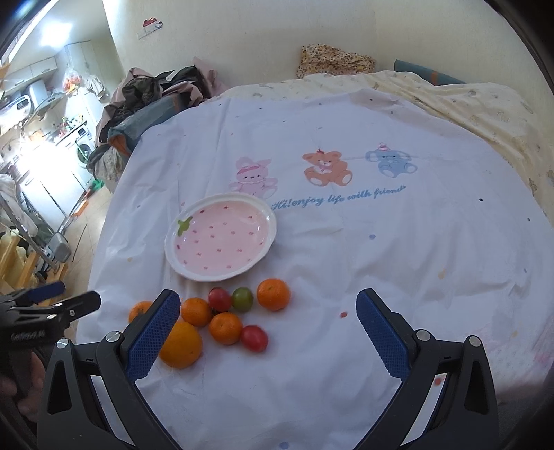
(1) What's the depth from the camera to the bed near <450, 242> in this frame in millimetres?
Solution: 252 mm
